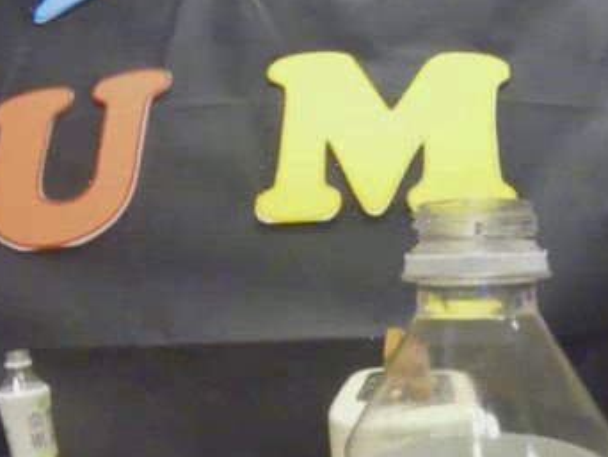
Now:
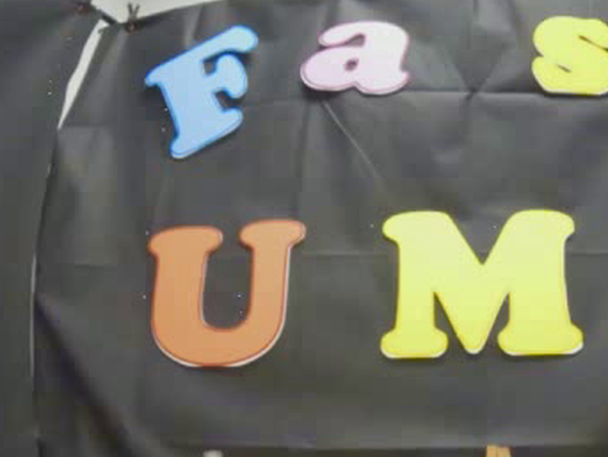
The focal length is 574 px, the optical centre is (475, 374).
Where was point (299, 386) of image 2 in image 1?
[153, 267]
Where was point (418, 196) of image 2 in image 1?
[316, 37]
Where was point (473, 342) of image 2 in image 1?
[375, 201]
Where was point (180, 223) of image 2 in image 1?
[30, 87]
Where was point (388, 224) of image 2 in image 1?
[274, 68]
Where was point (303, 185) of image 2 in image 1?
[176, 33]
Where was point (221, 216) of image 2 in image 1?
[77, 74]
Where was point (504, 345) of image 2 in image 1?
[414, 206]
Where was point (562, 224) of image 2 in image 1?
[495, 70]
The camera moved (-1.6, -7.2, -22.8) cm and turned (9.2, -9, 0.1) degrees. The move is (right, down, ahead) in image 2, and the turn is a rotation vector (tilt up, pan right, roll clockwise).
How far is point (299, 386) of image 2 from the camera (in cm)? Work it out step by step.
In image 1: (153, 267)
Lens distortion: too large to triangulate
Depth by eye: about 95.4 cm
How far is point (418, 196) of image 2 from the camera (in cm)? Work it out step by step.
In image 1: (316, 37)
Lens distortion: too large to triangulate
Depth by eye: about 98.6 cm
